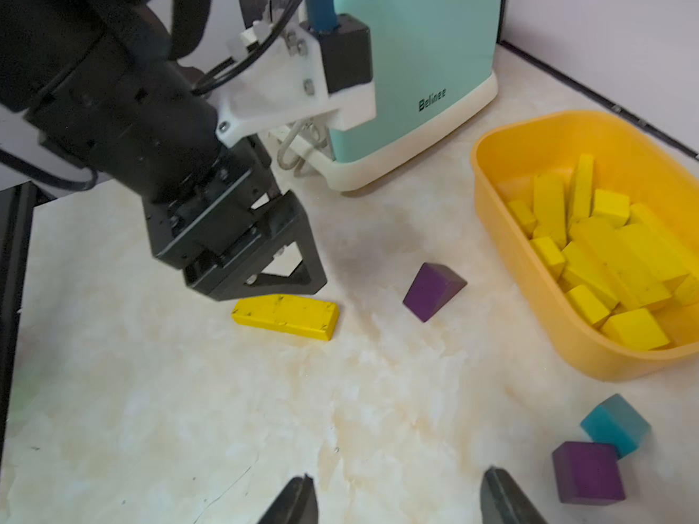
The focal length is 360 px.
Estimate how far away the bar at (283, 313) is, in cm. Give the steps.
Real size ~ 9.4 cm
Edge pixels: (235, 305), (336, 322)
Size in the image = sqrt((336 - 235)**2 + (322 - 305)**2) = 102 px
Depth = focal length * real size / size in the image = 360 * 9.4 / 102 = 33.2 cm
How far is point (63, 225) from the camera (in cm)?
41.6
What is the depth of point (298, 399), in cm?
28.1
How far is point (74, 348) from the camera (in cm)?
32.2
